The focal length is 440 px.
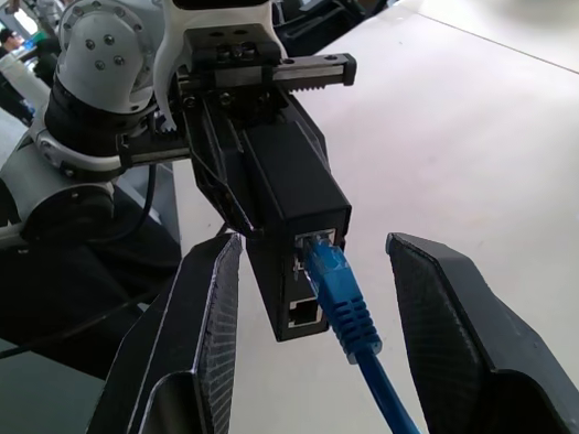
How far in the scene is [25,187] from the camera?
269 millimetres

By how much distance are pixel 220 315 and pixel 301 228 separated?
0.046 metres

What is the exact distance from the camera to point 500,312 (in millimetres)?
68

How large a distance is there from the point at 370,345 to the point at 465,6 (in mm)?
621

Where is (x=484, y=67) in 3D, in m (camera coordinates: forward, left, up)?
(0.459, -0.205, 0.157)

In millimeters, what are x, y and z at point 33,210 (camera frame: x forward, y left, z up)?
(270, 162, 4)

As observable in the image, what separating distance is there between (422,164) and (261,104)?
267 mm

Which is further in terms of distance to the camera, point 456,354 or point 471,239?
point 471,239

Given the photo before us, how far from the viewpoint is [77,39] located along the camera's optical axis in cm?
22.0

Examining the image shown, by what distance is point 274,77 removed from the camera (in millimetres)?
166

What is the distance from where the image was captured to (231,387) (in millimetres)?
79

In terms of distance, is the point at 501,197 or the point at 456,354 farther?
the point at 501,197

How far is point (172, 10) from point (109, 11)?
0.256ft

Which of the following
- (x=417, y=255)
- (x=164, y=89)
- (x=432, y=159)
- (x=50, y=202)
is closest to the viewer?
(x=417, y=255)

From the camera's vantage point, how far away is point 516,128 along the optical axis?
371 mm

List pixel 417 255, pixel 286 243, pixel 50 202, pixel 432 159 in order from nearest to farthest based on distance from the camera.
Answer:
pixel 417 255 < pixel 286 243 < pixel 50 202 < pixel 432 159

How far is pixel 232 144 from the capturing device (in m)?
0.137

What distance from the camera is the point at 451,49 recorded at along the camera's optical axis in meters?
0.518

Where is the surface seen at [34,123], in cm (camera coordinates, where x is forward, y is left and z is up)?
(27.0, 16.0, 5.9)

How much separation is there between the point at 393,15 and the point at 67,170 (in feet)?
1.897

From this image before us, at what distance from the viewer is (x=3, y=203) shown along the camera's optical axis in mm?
274

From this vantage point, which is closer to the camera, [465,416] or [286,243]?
[465,416]

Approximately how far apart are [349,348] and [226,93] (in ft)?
0.340
